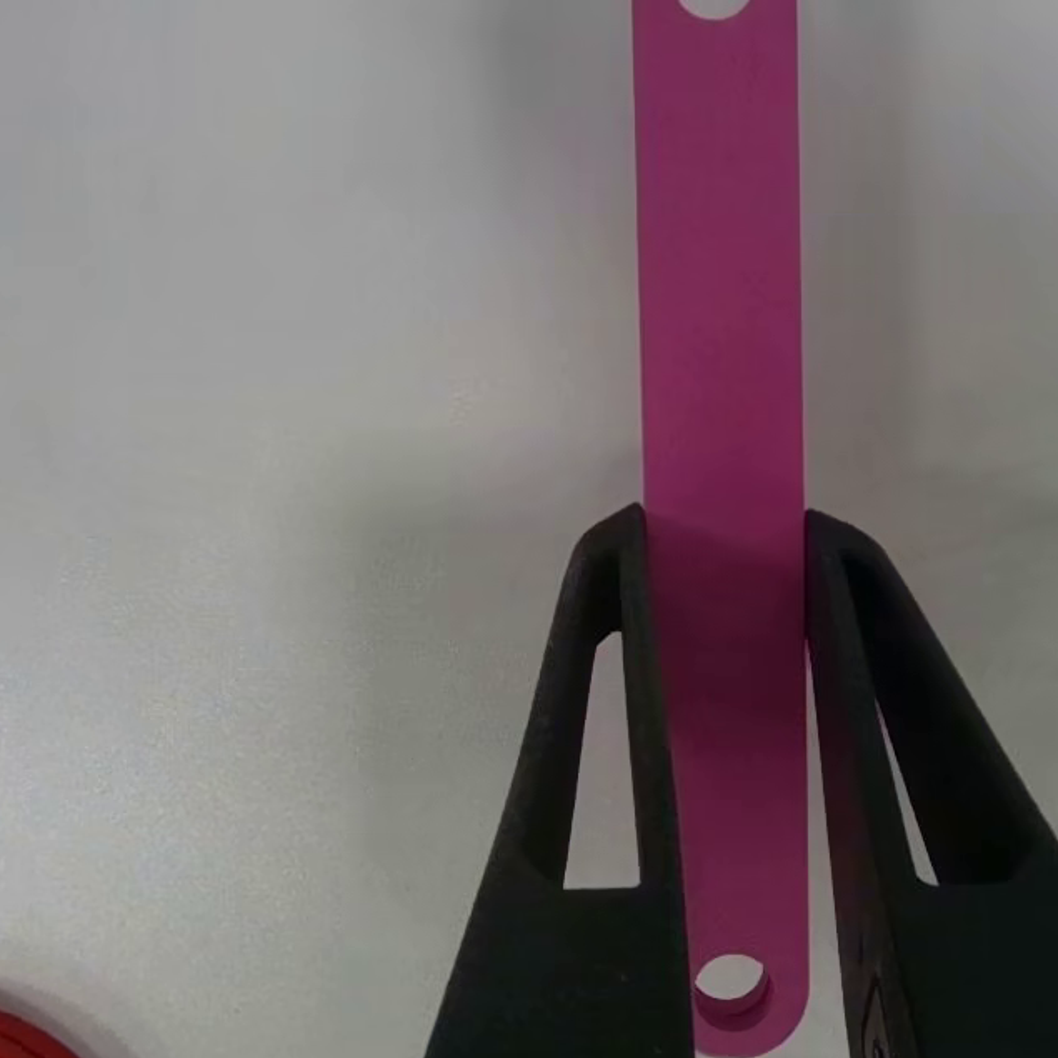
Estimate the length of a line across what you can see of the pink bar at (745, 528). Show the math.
True size ~ 1.7 cm
Endpoints: (647, 530), (804, 528)
Size in pixels = sqrt((804 - 647)**2 + (530 - 528)**2) = 157 px
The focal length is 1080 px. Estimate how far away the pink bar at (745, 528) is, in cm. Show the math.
Depth = focal length * true size / size in pixels = 1080 * 1.7 / 157 = 11.7 cm
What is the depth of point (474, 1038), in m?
0.07
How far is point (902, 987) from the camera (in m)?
0.07
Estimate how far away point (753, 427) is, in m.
0.12
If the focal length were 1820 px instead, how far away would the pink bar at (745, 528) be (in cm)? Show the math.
Depth = focal length * true size / size in pixels = 1820 * 1.7 / 157 = 19.7 cm
